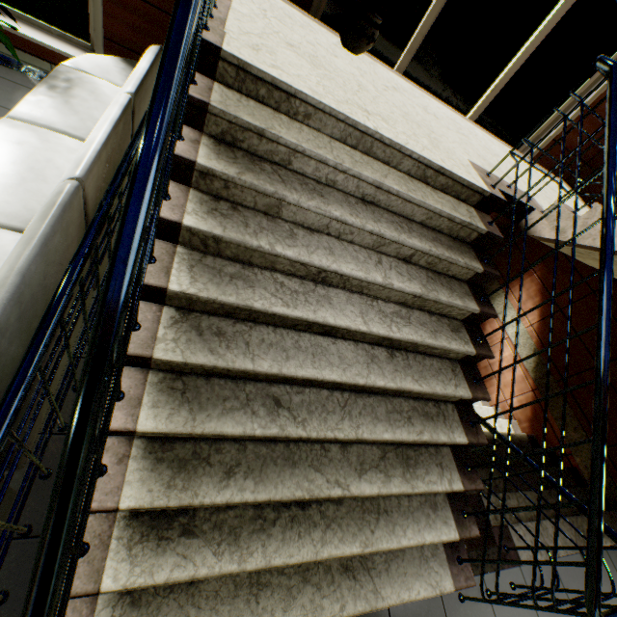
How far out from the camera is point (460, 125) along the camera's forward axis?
3.80 metres

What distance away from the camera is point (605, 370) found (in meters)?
1.79

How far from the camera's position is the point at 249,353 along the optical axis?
172cm

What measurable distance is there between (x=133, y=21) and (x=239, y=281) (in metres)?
3.66

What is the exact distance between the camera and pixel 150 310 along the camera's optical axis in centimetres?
160

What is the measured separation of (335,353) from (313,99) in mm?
1601

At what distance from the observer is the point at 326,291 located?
2.03m

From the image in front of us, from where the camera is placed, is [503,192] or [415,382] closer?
[415,382]

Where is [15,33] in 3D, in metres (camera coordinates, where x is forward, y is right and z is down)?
(3.24, -3.08, -2.89)

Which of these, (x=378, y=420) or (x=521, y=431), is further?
(x=521, y=431)

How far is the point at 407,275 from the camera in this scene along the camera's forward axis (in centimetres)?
227

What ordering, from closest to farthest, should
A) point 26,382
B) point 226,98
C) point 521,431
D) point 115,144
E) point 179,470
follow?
point 26,382 < point 179,470 < point 226,98 < point 115,144 < point 521,431

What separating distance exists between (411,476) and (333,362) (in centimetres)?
102

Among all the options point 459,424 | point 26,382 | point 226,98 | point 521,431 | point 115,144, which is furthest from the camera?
point 521,431

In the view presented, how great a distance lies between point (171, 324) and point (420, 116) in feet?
10.1

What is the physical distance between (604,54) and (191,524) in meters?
6.84

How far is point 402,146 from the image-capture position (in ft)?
7.26

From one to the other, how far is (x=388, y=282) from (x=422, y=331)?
48 cm

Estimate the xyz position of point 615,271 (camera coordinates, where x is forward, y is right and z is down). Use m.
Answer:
(3.38, 3.36, -0.41)

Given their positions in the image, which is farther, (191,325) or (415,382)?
(415,382)

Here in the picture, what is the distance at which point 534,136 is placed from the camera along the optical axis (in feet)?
16.0

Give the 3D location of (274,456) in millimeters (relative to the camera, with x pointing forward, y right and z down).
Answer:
(1812, -201, 869)

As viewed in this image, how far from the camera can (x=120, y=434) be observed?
142cm
